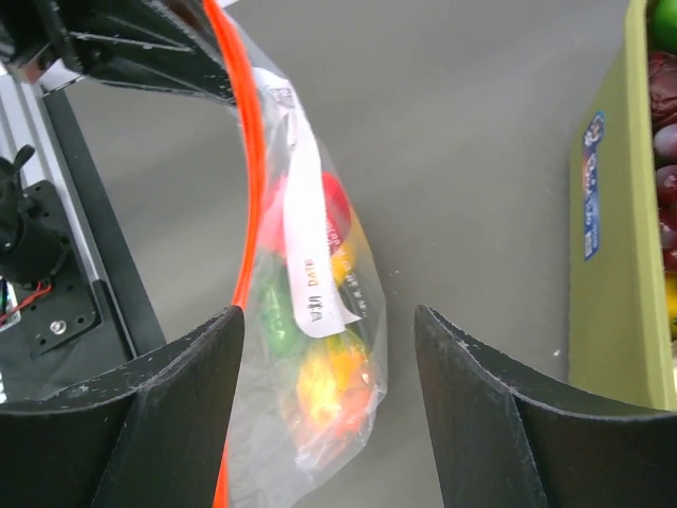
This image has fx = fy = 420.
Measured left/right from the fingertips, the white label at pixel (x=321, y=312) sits 4 mm to the left.
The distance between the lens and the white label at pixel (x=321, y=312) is 196 mm.
